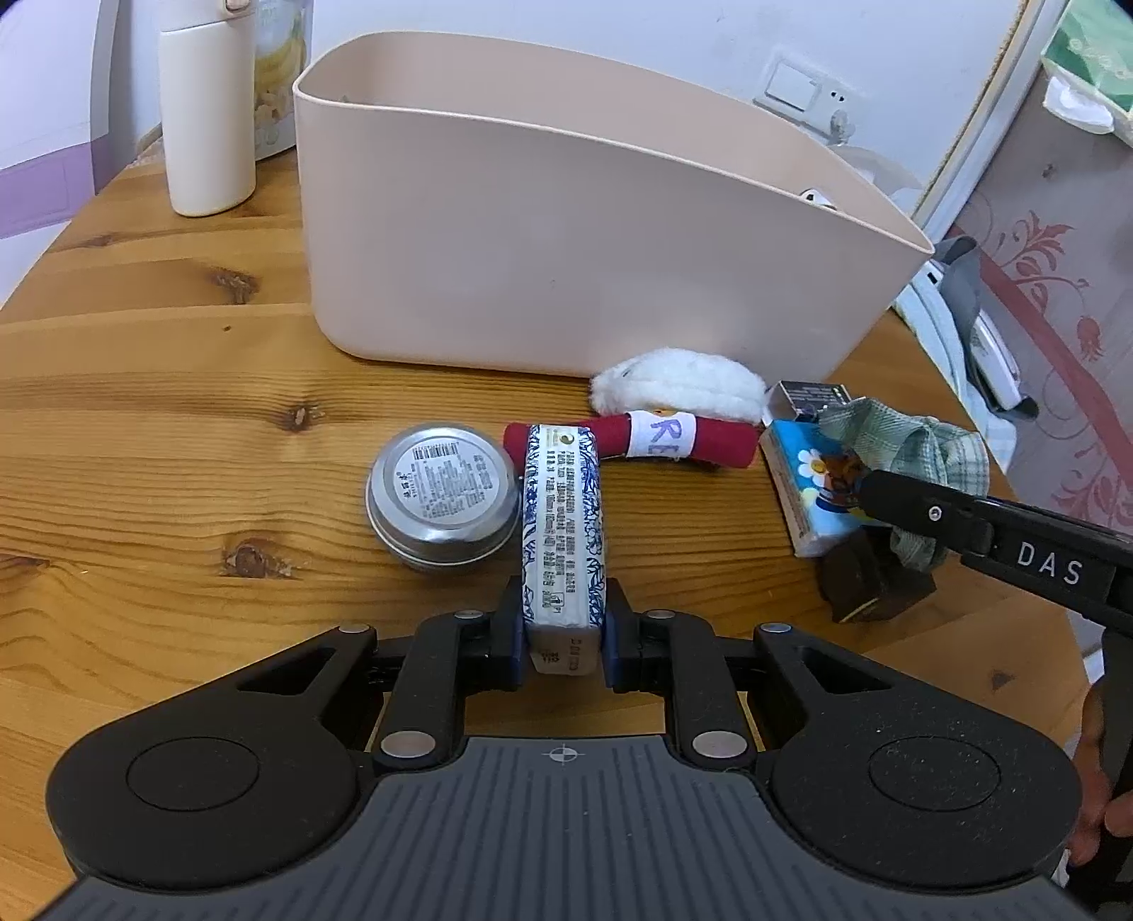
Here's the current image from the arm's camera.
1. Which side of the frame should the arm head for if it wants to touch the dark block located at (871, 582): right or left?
Right.
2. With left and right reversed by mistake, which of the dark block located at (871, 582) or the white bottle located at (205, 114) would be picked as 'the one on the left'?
The dark block.
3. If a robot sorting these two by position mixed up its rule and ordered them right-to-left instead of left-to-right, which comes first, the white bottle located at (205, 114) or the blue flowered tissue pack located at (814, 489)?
The blue flowered tissue pack.
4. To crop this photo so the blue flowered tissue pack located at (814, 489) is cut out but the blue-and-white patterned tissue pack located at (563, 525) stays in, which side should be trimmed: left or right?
Right.
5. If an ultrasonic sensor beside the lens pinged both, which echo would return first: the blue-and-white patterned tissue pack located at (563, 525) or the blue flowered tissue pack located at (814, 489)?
The blue-and-white patterned tissue pack.
